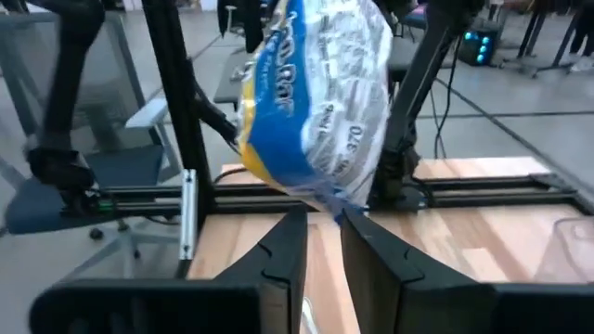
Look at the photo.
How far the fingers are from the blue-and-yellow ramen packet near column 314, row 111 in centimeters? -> approx. 4.3 centimetres
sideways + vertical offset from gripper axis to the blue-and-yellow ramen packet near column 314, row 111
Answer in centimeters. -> 0.4 centimetres to the left, then 3.4 centimetres up
